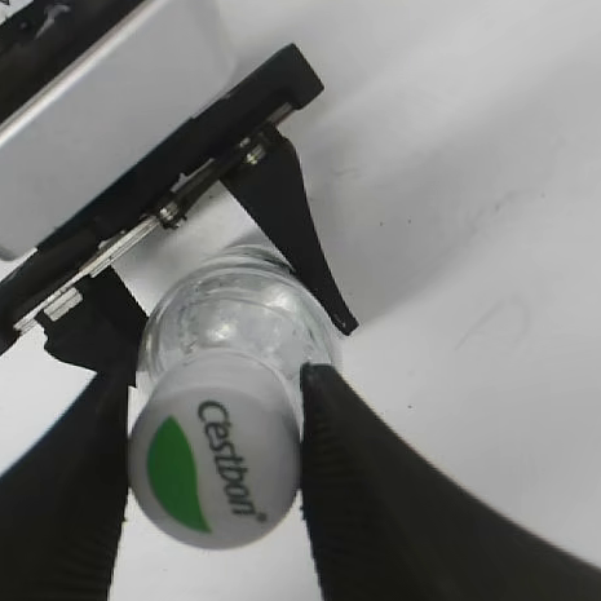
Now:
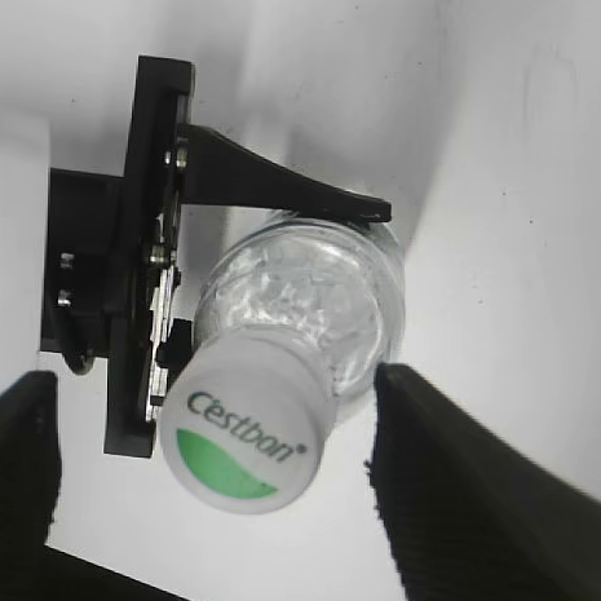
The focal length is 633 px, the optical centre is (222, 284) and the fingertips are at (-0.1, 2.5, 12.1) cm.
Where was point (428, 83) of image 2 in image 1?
[428, 246]
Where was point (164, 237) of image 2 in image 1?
[180, 198]
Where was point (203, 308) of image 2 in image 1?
[175, 298]
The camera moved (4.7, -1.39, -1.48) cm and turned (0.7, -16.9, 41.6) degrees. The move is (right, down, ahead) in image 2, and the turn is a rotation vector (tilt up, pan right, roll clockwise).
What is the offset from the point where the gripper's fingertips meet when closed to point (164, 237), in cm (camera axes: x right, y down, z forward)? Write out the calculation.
Match in image 1: (180, 198)
Lens distortion: small
With the camera's turn undone = (180, 198) rotated by (-0.7, 16.9, -41.6) degrees = (308, 189)
Disparity in x = 308 - 164 = 144 px
Pixels from centre = 308 - 222 = 86 px
Depth = (focal length * move right - pixels from centre * move ahead) / disparity = (633 * 4.7 - 86 * (-1.48)) / 144 = (2975.1 - (-127.28)) / 144 = 3102.38 / 144 = 21.5 cm
Right of the camera = (x - centre x) * depth / focal length = (164 - 222) * 21.5 / 633 = -2.0 cm
Down from the camera = (y - centre y) * depth / focal length = (237 - 284) * 21.5 / 633 = -1.6 cm
Offset = (right, down, depth) - fingertips = (-2.0, -1.6, 21.5) - (-0.1, 2.5, 12.1) = (-1.9, -4.1, 9.4) cm
Between the fingers? no
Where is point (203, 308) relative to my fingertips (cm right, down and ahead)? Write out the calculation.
Match in image 1: (175, 298)
Lens distortion: small
With the camera's turn undone = (175, 298) rotated by (-0.7, 16.9, -41.6) degrees = (372, 267)
Disparity in x = 372 - 203 = 169 px
Pixels from centre = 372 - 222 = 150 px
Depth = (focal length * move right - pixels from centre * move ahead) / disparity = (633 * 4.7 - 150 * (-1.48)) / 169 = (2975.1 - (-222)) / 169 = 3197.1 / 169 = 18.9 cm
Right of the camera = (x - centre x) * depth / focal length = (203 - 222) * 18.9 / 633 = -0.6 cm
Down from the camera = (y - centre y) * depth / focal length = (308 - 284) * 18.9 / 633 = 0.7 cm
Offset = (right, down, depth) - fingertips = (-0.6, 0.7, 18.9) - (-0.1, 2.5, 12.1) = (-0.5, -1.8, 6.8) cm
Between the fingers? no
